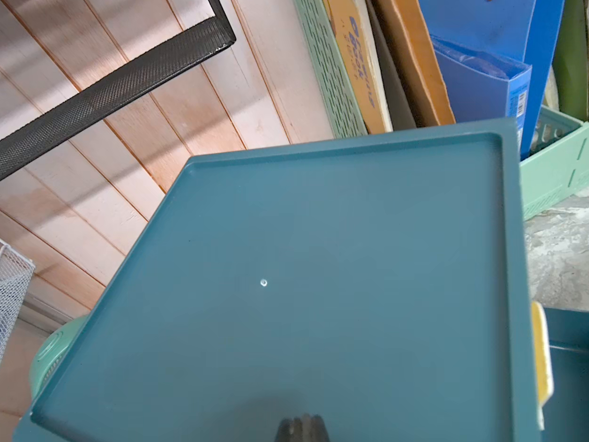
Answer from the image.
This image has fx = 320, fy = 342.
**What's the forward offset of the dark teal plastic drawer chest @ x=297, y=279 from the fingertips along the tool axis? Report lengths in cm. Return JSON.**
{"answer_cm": 6}

